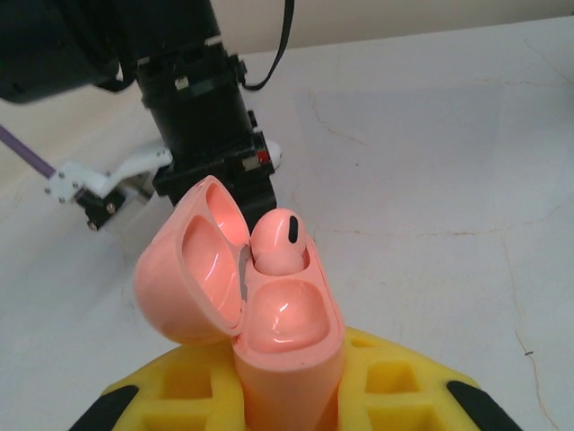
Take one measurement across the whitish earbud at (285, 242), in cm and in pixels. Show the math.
Real span: about 1.4 cm
Edges: (251, 242), (305, 242)
Apparent span = 305 - 251 = 54 px
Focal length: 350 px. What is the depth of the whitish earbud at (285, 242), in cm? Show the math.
Depth = focal length * real span / apparent span = 350 * 1.4 / 54 = 9.1 cm
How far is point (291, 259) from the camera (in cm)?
8.5
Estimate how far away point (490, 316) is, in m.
0.205
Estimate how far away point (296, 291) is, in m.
0.076
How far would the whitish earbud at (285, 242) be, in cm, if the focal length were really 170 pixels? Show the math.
Depth = focal length * real span / apparent span = 170 * 1.4 / 54 = 4.4 cm
